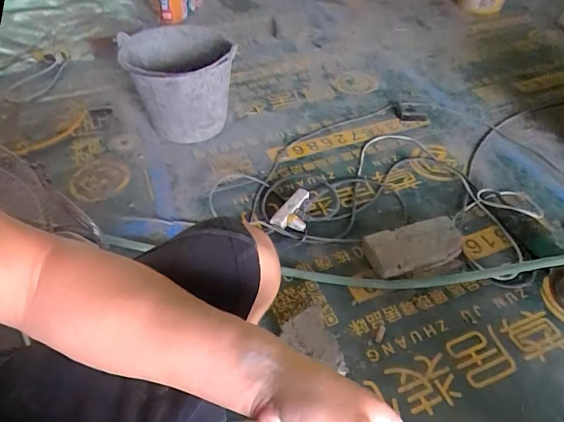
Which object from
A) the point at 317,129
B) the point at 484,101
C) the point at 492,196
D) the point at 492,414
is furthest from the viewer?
the point at 484,101

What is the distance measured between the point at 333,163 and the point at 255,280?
771 mm

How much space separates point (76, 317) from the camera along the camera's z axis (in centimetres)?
30.6

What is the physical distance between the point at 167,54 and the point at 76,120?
0.387 metres

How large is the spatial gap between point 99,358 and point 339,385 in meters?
0.192

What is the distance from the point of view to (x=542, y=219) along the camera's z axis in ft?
3.093

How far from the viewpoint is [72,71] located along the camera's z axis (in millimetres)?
1456

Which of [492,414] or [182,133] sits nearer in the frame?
[492,414]

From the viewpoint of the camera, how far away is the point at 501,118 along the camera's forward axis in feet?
4.309

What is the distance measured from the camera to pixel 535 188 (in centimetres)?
101.0

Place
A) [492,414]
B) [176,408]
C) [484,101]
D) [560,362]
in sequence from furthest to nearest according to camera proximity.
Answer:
[484,101] > [560,362] > [492,414] > [176,408]

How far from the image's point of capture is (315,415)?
0.789 feet

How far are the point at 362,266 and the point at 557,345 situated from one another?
400 mm

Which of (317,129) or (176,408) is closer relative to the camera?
(176,408)

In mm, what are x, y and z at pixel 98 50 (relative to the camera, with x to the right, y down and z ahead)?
(-687, -602, 1478)

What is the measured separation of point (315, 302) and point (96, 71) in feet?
3.822

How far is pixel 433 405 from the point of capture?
705mm

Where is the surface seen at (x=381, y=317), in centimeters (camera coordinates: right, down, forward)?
(20.4, 21.8, 81.0)

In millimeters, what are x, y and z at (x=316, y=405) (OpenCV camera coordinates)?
(21, 120, 243)

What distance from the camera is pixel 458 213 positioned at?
101.5 cm

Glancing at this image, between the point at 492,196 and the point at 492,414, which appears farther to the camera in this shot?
the point at 492,196

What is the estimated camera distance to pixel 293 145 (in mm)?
1159

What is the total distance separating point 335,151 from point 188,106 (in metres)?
0.433
